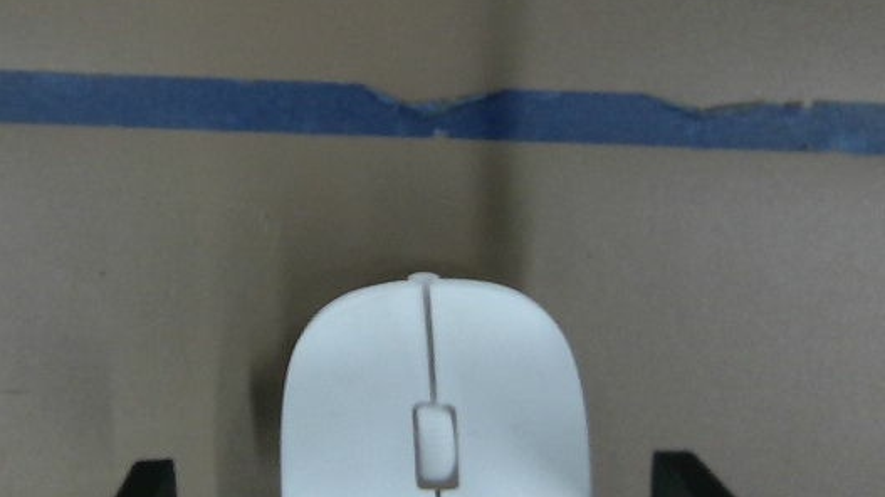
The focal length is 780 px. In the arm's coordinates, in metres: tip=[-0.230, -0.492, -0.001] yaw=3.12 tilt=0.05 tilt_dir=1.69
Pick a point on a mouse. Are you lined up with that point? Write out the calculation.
Mouse: at (435, 452)
Where the gripper would land: (408, 472)
Error right in the picture ≈ 0.004 m
Error up in the picture ≈ 0.014 m
Picture right, in the arm's axes = (cos(yaw), sin(yaw)) = (cos(3.12), sin(3.12)) = (-1.000, 0.022)
Picture up, in the arm's axes = (-sin(yaw), cos(yaw)) = (-0.022, -1.000)
Move = error right × picture right + error up × picture up = 0.004 × (-1.000, 0.022) + 0.014 × (-0.022, -1.000) = (-0.004, -0.014) m
New position = tip + move = (-0.230, -0.492) + (-0.004, -0.014) = (-0.234, -0.506) m
Distance to move = √((-0.004)² + (-0.014)²) = 0.015 m
Lined up (within 0.02 m)? 0.015 < 0.02, so yes
